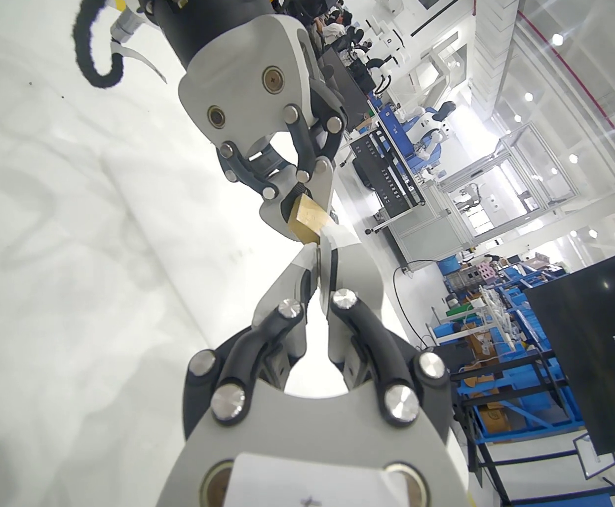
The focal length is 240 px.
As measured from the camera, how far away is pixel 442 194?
2.415 m

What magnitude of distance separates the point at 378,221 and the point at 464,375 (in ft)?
6.137

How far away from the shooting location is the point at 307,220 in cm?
14.4

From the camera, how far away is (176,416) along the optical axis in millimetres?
178

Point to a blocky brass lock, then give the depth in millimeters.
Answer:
(308,219), 144 millimeters

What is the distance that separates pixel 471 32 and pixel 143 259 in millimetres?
7409

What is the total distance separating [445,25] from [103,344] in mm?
7139

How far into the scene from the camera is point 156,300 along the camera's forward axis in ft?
0.660

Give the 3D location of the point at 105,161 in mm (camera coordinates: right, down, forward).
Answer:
(-194, -88, 210)

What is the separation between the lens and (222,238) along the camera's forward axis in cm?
27.9

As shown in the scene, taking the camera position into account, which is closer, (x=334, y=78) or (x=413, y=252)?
(x=413, y=252)

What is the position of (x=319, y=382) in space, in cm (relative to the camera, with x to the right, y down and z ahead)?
(1.6, 16.1, 29.8)

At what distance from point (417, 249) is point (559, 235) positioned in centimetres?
288.1

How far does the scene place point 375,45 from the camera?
3015 millimetres

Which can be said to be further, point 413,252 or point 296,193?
point 413,252

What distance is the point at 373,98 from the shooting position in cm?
343.0

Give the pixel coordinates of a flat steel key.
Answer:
(319, 260)

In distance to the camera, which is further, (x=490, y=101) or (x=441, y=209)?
(x=490, y=101)

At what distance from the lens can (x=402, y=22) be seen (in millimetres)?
4668
